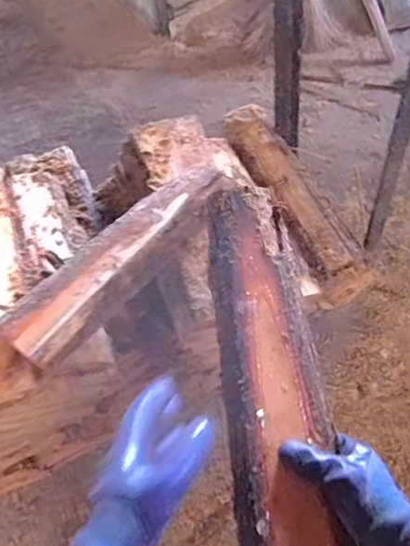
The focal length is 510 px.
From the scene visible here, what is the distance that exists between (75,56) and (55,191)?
4.448 feet

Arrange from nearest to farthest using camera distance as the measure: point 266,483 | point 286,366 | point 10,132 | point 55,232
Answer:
point 266,483 → point 286,366 → point 55,232 → point 10,132

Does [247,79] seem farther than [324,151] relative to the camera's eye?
Yes

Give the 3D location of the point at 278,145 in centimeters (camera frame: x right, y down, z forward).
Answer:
(19.0, -32.9, 130.3)

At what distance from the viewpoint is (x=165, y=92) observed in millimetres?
2037

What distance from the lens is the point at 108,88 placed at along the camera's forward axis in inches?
81.25

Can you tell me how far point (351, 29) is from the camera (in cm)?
213.8

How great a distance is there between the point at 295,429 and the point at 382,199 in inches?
29.51

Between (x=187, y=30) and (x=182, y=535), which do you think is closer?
(x=182, y=535)

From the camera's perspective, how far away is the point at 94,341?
2.922ft

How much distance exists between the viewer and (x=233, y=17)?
2188mm

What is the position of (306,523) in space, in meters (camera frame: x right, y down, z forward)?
(0.095, 0.231, 0.479)

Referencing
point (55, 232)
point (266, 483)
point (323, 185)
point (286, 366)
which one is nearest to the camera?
point (266, 483)

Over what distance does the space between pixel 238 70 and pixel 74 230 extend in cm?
131.6

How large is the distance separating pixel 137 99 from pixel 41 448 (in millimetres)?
1372

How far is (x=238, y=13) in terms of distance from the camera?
7.174 ft

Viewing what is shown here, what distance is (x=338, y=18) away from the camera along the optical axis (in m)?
2.15

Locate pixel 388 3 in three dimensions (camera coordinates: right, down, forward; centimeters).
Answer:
(81.3, -119.9, 216.4)

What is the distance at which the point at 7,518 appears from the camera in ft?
4.32

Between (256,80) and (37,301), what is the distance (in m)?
1.52

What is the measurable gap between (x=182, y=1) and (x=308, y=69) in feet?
1.92

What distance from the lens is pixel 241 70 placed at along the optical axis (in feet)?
6.72

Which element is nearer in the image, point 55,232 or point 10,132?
point 55,232
